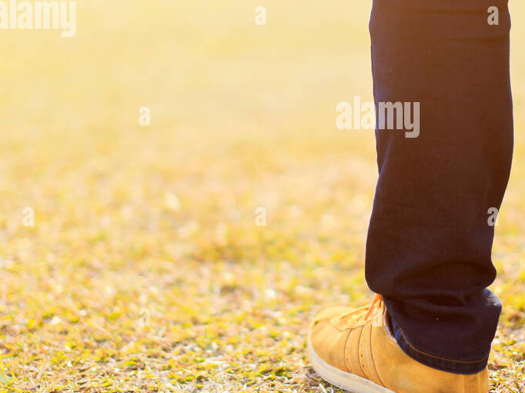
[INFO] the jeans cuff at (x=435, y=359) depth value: 45 inches.
